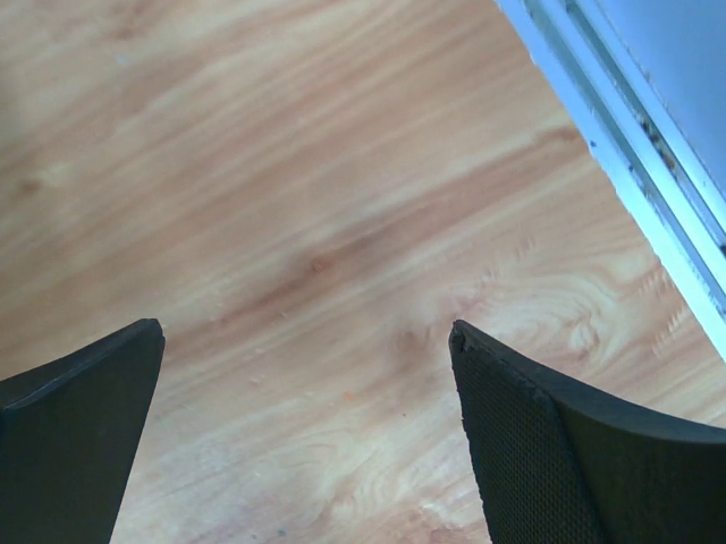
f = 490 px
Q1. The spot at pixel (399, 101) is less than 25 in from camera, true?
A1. yes

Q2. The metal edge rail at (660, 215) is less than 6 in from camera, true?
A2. no

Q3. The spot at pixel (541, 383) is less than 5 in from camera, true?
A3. yes

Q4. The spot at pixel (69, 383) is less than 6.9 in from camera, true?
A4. yes

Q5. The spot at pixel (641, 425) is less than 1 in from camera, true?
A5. no

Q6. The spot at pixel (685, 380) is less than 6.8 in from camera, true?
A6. no

